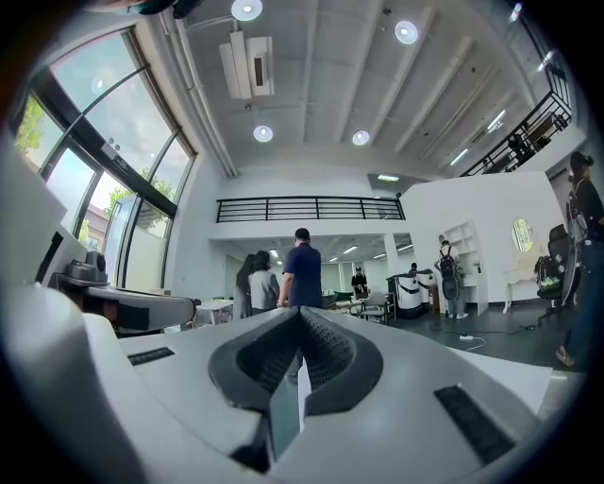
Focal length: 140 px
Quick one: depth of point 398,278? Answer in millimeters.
Approx. 3131 millimeters.
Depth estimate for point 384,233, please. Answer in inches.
Approx. 164.8 inches.
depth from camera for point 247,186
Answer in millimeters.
Approx. 4521 millimeters.
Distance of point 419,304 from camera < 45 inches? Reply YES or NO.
NO.
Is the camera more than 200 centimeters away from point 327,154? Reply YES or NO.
YES.
